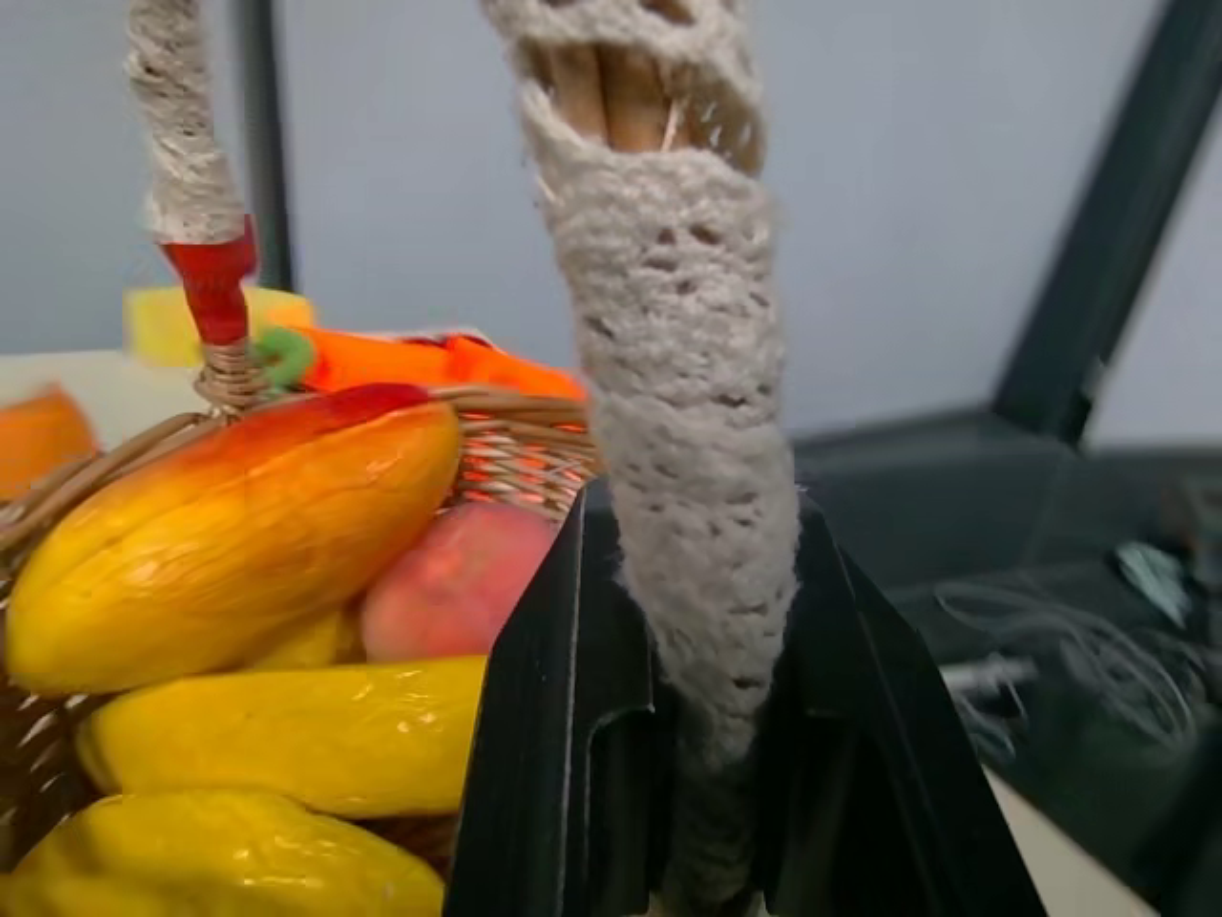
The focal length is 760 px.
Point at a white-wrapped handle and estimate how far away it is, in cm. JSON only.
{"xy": [667, 383], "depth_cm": 5.5}
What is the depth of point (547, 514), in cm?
24.2
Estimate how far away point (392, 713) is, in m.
0.17
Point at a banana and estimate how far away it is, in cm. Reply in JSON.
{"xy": [285, 736], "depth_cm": 16.8}
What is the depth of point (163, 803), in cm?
15.2
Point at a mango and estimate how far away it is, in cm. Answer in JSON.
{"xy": [230, 537], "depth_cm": 17.7}
